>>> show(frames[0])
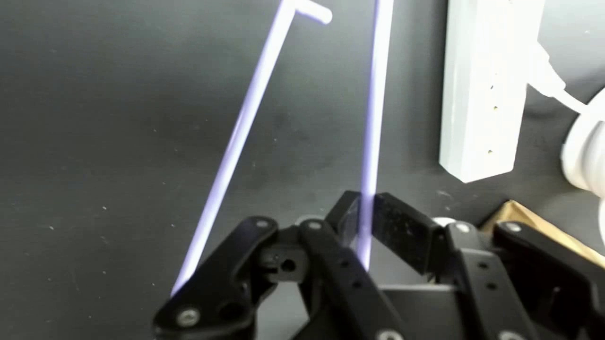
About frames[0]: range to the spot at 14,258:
29.4 centimeters
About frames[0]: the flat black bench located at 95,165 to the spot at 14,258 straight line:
11.5 centimeters
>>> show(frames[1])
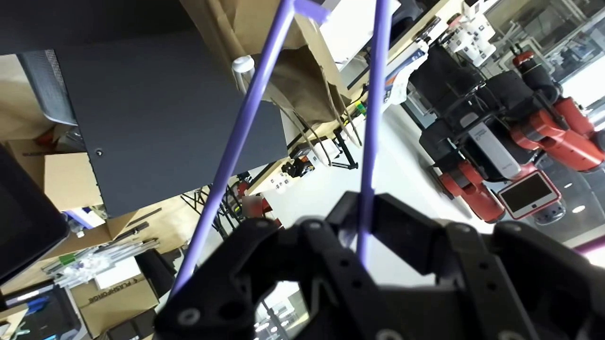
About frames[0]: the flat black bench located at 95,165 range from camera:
27.2 centimeters
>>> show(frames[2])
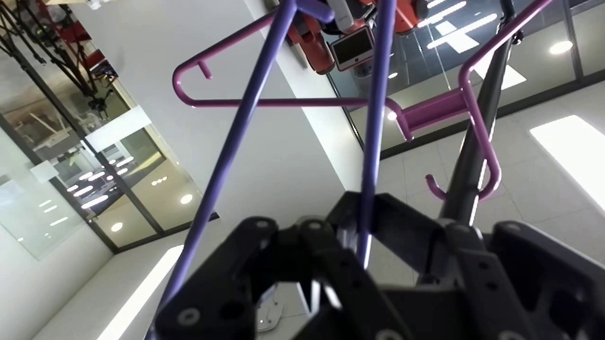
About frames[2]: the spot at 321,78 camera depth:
271.2 centimeters
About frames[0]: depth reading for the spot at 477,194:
37.4 centimeters
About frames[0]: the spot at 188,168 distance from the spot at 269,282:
21.4 centimeters
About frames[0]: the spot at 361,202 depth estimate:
16.5 centimeters
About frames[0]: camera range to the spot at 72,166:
26.9 centimeters
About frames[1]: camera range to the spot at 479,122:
198.2 centimeters
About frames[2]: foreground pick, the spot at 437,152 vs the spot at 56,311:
the spot at 437,152
